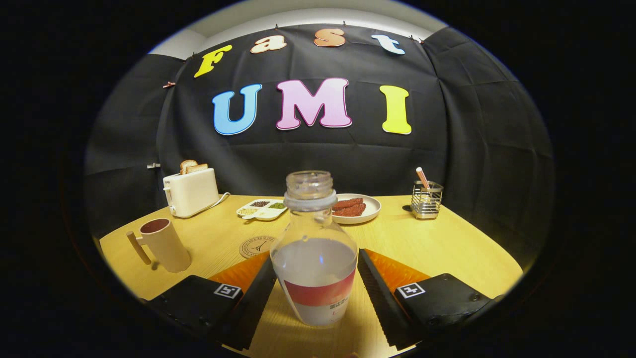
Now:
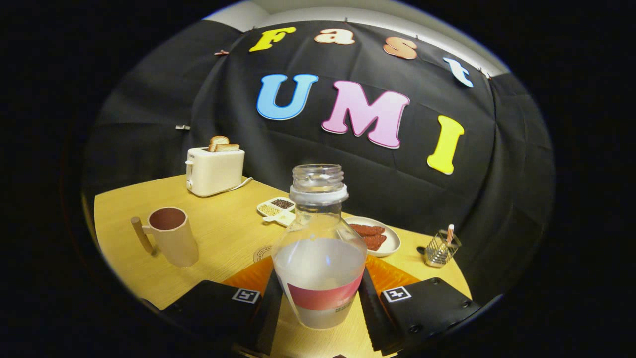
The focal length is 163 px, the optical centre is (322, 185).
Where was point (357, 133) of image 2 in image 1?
[310, 123]
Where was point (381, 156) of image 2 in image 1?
[338, 136]
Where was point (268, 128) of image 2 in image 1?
[229, 143]
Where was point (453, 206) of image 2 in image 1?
[426, 162]
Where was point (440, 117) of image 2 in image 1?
[381, 87]
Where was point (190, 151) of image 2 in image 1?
[164, 179]
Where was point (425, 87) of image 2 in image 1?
[360, 65]
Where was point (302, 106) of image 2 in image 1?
[255, 114]
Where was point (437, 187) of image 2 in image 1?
[402, 149]
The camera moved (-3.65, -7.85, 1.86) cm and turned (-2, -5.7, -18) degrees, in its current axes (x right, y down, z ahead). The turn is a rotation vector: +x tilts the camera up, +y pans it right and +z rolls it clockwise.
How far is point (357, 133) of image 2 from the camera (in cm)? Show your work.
Match in image 1: (310, 123)
Lens distortion: too large to triangulate
Depth: about 65.0 cm
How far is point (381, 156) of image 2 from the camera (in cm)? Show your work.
Match in image 1: (338, 136)
Lens distortion: too large to triangulate
Depth: about 64.8 cm
